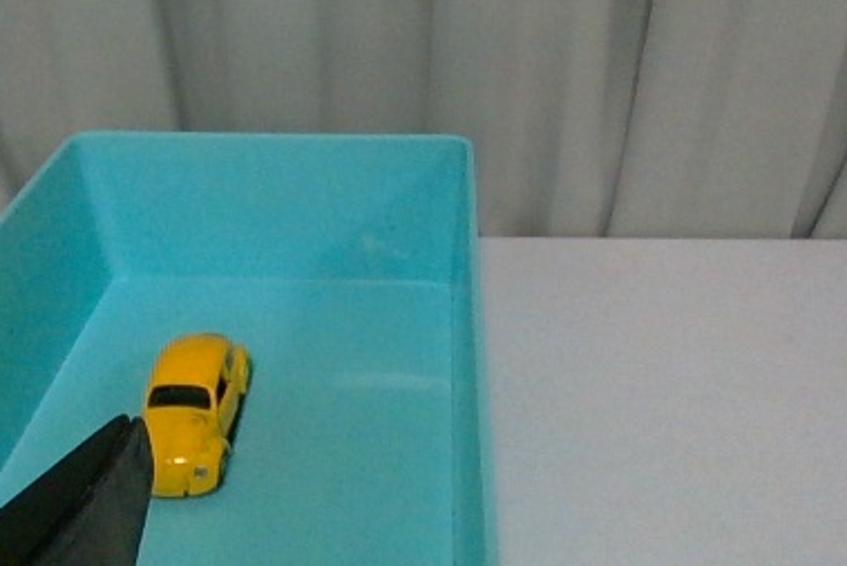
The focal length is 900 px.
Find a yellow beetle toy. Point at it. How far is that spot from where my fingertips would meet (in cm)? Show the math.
Where the fingertips would meet: pixel (493, 422), depth ≈ 10.2 cm
Yellow beetle toy: pixel (195, 410), depth ≈ 40.2 cm
Forward = object depth - fingertip depth = 40.2 - 10.2 = 30.0 cm
Right of the fingertips ≈ -10.8 cm
Down from the fingertips ≈ 5.8 cm
Distance = √(forward² + right² + down²) = √(30.0² + (-10.8)² + 5.8²) = 32.4 cm
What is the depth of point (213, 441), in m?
0.402
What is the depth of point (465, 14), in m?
0.513
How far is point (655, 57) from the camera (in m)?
0.527
